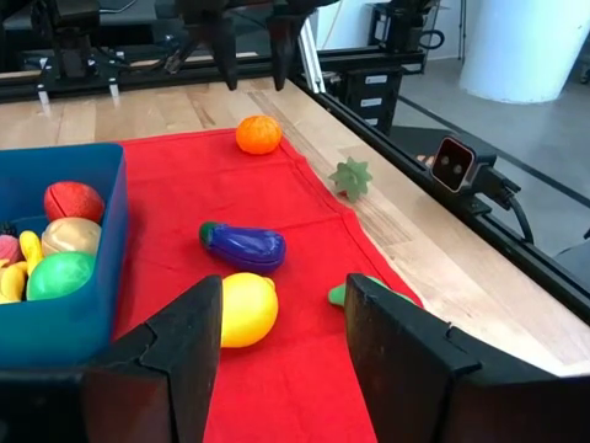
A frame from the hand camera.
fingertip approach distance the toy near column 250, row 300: 110 mm
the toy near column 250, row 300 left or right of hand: Left
